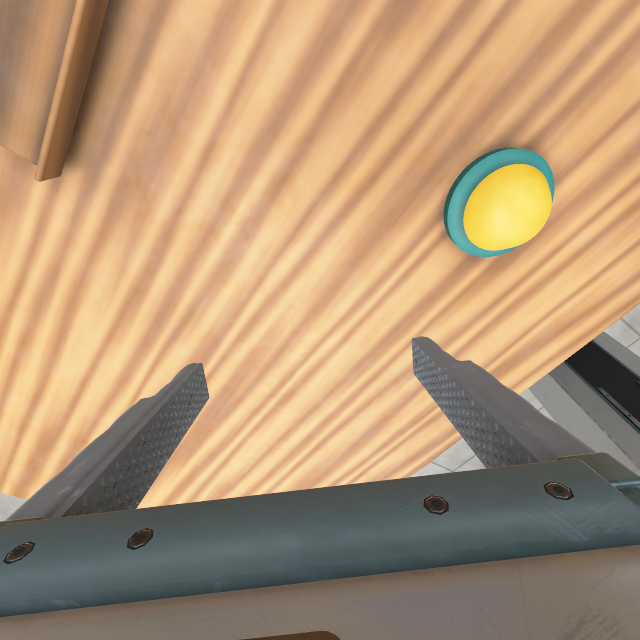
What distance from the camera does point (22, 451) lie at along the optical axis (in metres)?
0.59

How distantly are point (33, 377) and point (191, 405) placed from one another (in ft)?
1.62

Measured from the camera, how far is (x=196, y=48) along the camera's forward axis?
0.31 meters

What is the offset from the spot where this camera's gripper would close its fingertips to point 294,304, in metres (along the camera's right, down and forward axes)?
(-0.029, -0.052, 0.255)

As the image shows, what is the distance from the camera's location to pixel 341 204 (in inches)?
15.43

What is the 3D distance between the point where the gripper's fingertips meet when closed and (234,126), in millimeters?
282

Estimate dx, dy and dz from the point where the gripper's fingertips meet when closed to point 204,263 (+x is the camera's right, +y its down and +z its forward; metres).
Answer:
(-0.141, -0.102, 0.216)

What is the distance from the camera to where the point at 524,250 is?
435mm

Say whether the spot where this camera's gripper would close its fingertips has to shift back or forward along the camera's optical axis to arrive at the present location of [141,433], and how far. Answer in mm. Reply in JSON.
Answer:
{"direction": "back", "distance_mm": 76}

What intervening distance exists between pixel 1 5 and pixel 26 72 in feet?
0.14

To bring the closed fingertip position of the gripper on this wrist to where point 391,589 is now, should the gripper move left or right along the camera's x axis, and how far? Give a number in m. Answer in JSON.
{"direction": "right", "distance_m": 0.017}

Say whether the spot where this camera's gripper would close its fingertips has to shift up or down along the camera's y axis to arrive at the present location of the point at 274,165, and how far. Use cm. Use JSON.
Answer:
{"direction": "up", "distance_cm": 20.1}

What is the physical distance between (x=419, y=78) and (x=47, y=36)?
335mm

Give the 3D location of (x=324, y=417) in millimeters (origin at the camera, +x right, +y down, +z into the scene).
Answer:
(8, 173, 585)

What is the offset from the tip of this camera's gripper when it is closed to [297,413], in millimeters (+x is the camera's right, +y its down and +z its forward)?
(-33, 133, 371)

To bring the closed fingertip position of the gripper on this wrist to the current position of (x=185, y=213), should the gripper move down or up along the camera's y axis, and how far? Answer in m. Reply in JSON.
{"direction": "up", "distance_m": 0.155}

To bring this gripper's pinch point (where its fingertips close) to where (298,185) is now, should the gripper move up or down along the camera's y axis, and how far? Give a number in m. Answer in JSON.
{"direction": "up", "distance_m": 0.184}

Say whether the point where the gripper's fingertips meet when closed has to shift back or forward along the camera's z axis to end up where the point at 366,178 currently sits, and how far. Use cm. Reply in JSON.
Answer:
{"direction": "forward", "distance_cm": 17.2}

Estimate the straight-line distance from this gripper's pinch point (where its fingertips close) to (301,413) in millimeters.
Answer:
395

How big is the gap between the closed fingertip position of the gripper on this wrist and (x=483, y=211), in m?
0.28
